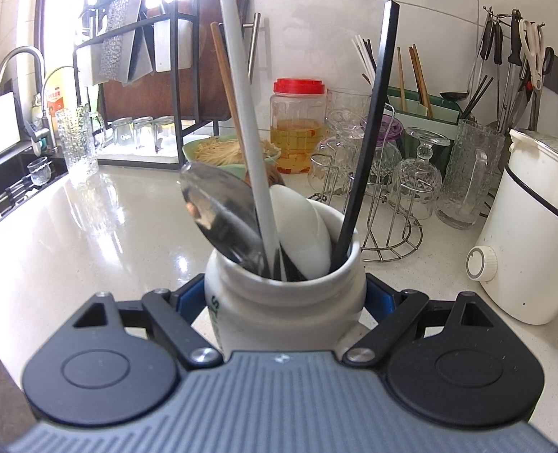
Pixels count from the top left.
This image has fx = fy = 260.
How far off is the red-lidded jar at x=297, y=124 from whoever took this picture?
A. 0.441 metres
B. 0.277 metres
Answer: A. 0.441 metres
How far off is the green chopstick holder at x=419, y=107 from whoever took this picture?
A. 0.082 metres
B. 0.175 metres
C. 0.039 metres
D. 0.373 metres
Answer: D. 0.373 metres
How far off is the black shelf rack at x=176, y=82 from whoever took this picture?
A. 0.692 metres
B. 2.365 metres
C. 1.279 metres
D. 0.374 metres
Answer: D. 0.374 metres
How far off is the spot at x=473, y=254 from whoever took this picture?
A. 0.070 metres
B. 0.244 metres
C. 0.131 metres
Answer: B. 0.244 metres
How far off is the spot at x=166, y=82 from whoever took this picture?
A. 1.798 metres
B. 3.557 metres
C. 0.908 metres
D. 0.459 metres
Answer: D. 0.459 metres
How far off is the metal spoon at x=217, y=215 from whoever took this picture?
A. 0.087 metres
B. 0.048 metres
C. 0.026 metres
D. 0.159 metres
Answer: A. 0.087 metres
